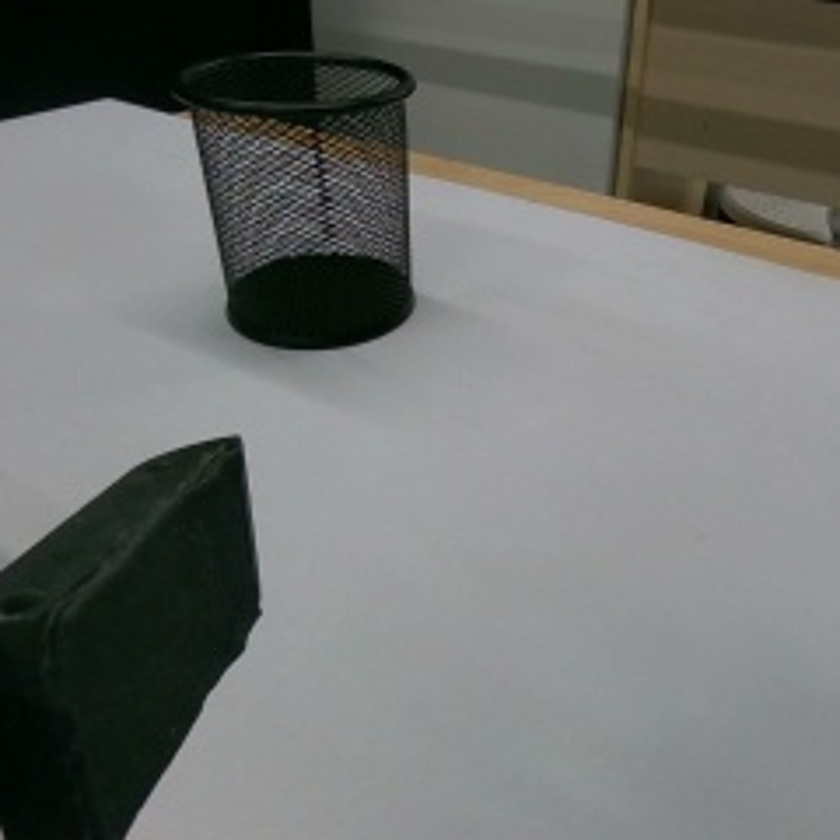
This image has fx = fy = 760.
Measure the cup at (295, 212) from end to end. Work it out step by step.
Real size: about 12.7 cm
Opposite edges: (295, 54), (295, 348)
Size in pixels = 348 - 54 = 294 px
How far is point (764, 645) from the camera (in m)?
0.201
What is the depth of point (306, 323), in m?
0.310
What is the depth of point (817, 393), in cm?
30.3
